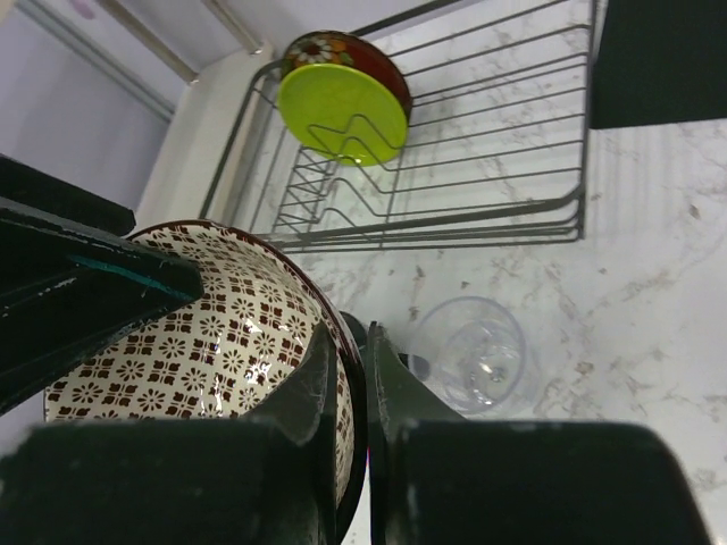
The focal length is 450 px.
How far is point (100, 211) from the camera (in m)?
0.208
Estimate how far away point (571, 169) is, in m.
0.408
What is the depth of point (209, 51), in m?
0.753
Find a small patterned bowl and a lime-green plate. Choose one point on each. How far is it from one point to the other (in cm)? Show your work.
Small patterned bowl: at (212, 358), depth ~ 17.5 cm
Lime-green plate: at (342, 114), depth ~ 48.7 cm
Difference across the image ~ 21.2 cm
Depth difference = 48.7 - 17.5 = 31.2 cm
Total distance = sqrt(difference across the image**2 + depth difference**2) = sqrt(21.2**2 + 31.2**2) = 37.7 cm
